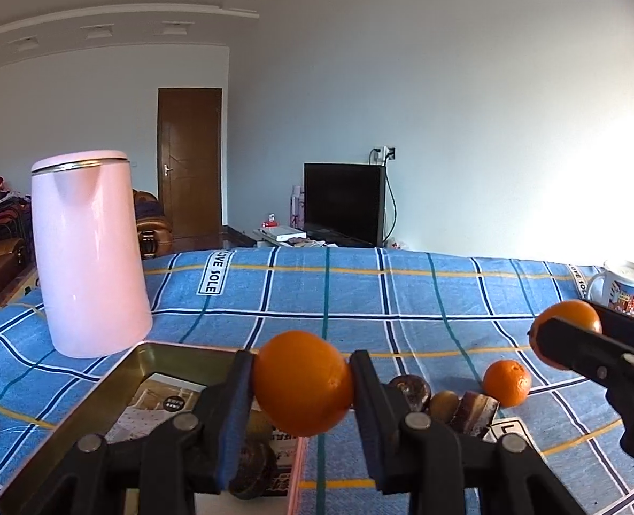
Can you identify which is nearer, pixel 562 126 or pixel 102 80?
pixel 562 126

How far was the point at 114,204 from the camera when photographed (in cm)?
28.5

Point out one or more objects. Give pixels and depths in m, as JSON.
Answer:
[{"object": "open pink tin box", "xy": [108, 382], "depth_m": 0.191}, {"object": "dark fruit", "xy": [252, 470], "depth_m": 0.154}, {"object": "tall pink kettle", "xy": [89, 254], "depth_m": 0.268}]

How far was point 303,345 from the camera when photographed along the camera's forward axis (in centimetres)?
10.9

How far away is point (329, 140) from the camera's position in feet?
7.386

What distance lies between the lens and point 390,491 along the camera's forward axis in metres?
0.063

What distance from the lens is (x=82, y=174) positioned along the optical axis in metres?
0.243

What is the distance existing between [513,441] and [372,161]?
1.898 meters

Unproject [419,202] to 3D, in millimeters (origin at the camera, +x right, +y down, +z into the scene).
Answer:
(543, -295, 1653)

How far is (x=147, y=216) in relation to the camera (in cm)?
309.1

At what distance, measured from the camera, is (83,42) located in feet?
8.427

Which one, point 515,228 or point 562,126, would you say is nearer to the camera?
point 562,126

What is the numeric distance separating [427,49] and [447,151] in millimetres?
577

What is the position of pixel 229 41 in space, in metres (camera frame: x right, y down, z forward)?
(-1.147, -2.965, 3.639)

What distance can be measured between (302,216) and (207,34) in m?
3.043

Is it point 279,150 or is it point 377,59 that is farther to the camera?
point 279,150

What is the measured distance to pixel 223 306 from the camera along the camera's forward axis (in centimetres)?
40.4

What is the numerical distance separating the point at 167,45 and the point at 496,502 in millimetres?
4817
